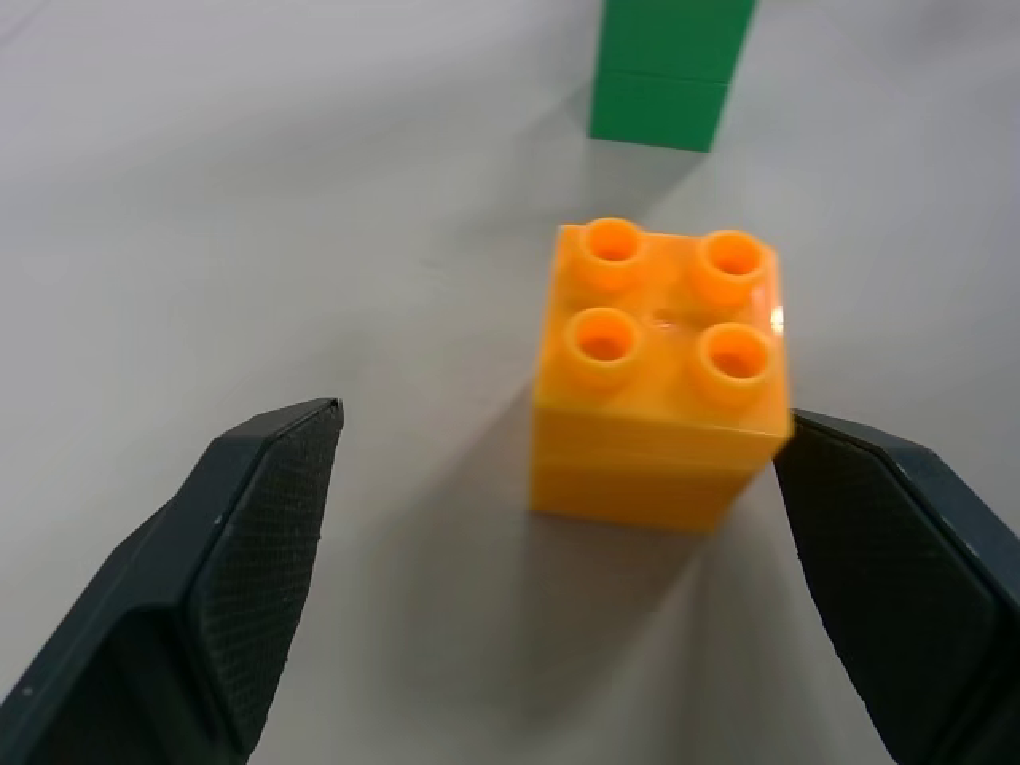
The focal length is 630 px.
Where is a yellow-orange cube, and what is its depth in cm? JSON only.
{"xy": [663, 373], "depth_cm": 7.8}
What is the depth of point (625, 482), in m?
0.088
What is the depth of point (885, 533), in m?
0.070
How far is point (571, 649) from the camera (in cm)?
9.5
